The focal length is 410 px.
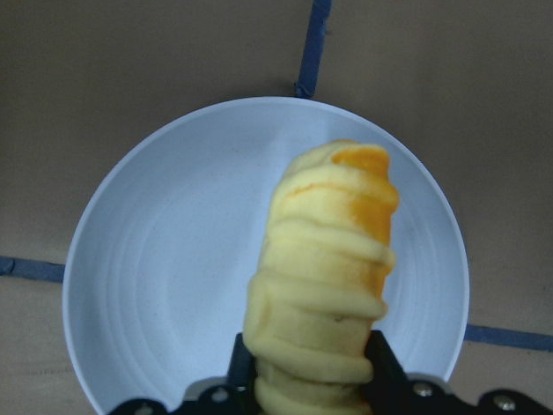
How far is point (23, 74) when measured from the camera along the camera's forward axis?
208mm

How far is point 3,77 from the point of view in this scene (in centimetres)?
20.7

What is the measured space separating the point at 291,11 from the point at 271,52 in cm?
2.5

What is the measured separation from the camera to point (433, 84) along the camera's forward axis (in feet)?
0.745

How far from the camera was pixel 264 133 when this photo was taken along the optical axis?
20.6 cm

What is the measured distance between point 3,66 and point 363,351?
8.60 inches

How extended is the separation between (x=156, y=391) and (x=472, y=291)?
0.187 meters

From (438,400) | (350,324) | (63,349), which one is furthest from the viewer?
(63,349)

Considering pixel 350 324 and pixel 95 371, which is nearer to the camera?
pixel 350 324

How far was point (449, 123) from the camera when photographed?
230mm

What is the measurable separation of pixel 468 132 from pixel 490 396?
0.541 ft

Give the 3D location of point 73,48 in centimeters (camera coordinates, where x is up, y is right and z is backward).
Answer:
(8.2, -10.4, -20.9)

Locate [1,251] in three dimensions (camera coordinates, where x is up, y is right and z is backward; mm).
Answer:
(-23, -143, -213)

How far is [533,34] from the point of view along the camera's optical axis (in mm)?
230

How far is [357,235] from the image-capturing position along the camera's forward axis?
13.8 cm

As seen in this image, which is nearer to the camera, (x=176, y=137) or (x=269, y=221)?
(x=269, y=221)

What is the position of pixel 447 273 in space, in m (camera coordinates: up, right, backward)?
(-0.035, 0.090, -0.213)

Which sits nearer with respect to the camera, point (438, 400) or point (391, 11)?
point (438, 400)

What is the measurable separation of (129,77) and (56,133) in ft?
0.155

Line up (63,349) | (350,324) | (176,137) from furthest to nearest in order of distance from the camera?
(63,349)
(176,137)
(350,324)

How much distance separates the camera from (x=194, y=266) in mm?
220

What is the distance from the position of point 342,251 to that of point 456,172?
129 mm

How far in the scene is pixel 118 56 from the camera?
21.2 cm
